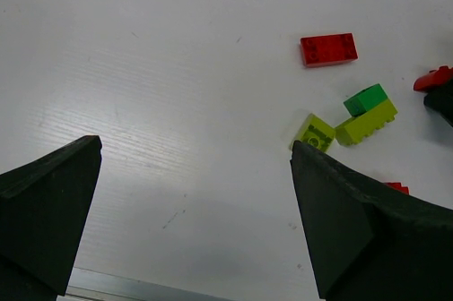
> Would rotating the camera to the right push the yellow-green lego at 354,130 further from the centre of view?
no
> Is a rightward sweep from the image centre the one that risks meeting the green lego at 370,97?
yes
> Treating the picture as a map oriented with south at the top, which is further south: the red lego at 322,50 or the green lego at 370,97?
the red lego
